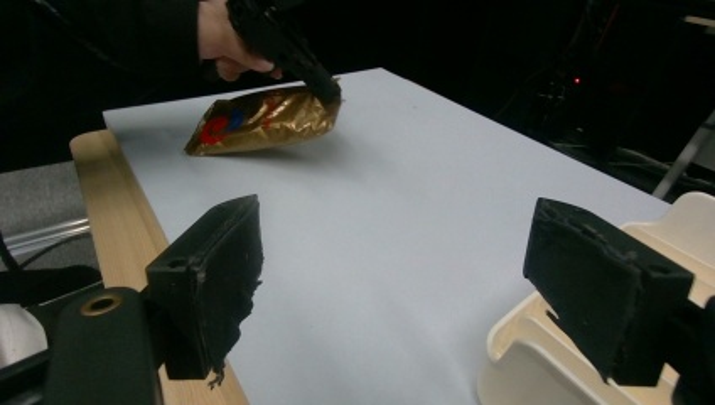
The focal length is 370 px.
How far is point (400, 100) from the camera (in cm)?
62.5
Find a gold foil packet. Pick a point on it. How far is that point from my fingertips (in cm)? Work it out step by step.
Where the fingertips would meet: pixel (385, 223), depth: about 11.2 cm
Gold foil packet: pixel (277, 117), depth: about 41.5 cm
Forward = object depth - fingertip depth = 41.5 - 11.2 = 30.3 cm
Right of the fingertips: about -9.9 cm
Down from the fingertips: about -10.2 cm
Total distance = sqrt(forward^2 + right^2 + down^2) = sqrt(30.3^2 + (-9.9)^2 + (-10.2)^2) = 33.5 cm
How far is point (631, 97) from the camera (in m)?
1.701
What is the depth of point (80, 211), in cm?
121.4
